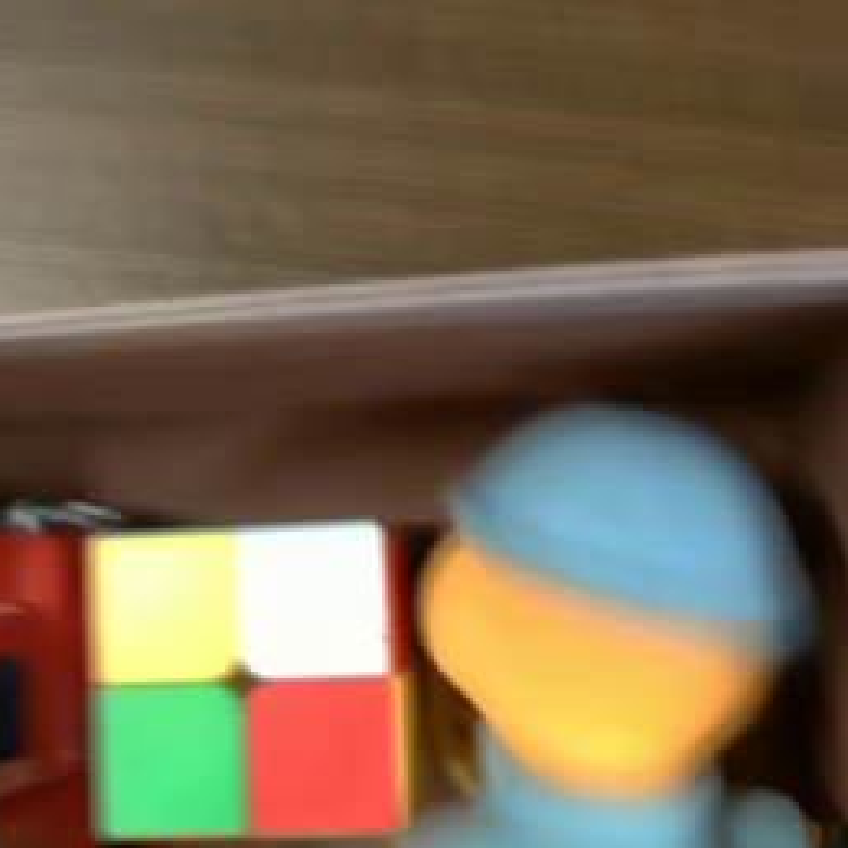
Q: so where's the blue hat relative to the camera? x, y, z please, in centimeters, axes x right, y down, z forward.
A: 2.6, 0.3, 14.5
